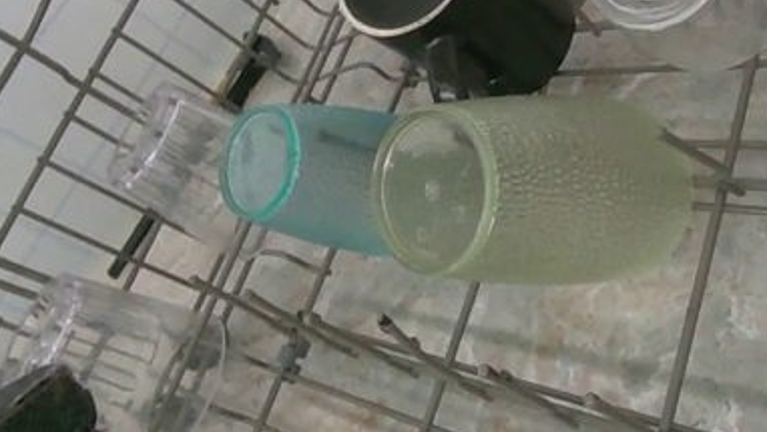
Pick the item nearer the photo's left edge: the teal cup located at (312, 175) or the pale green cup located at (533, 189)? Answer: the teal cup
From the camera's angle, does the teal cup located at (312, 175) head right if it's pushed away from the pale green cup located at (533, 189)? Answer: no
